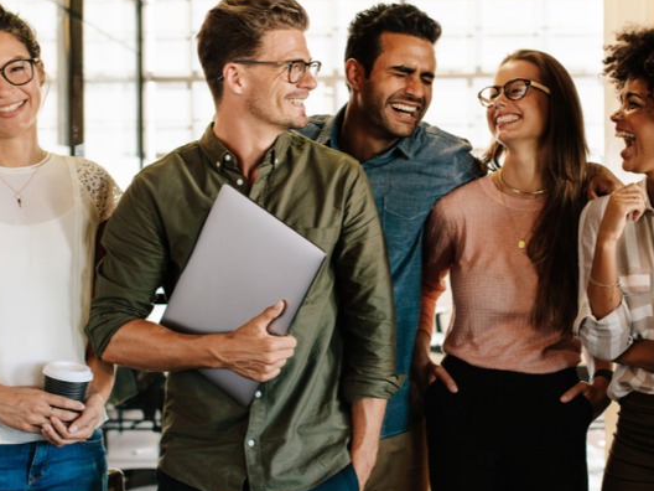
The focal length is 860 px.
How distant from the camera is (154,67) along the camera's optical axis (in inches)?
121

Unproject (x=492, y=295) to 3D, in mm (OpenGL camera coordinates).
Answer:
(374, -113, -1934)

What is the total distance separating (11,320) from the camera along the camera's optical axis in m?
1.65

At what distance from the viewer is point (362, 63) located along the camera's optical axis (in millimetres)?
2149

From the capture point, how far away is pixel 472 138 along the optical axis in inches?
542

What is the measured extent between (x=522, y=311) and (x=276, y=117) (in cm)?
73

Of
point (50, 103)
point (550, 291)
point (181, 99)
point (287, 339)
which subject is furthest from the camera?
point (50, 103)

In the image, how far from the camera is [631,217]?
1785mm

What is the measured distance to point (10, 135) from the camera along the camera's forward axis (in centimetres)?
170

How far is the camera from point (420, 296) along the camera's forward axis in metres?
2.08

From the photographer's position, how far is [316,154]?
65.2 inches

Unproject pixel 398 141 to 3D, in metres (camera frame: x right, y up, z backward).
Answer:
(0.18, 0.25, -2.10)

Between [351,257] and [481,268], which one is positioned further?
[481,268]

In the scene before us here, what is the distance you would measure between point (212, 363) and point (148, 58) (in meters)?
1.80

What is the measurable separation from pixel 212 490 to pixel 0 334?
1.65 feet

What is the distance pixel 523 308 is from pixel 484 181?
12.8 inches

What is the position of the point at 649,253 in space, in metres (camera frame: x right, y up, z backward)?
(0.70, -0.02, -1.85)

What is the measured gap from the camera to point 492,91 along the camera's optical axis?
6.64 ft

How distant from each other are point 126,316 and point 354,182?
1.61ft

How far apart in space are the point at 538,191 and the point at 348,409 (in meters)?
0.72

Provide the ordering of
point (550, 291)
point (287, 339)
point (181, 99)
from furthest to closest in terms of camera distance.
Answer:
point (181, 99)
point (550, 291)
point (287, 339)

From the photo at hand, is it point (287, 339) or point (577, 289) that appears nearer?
point (287, 339)

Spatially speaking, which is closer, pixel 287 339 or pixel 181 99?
pixel 287 339
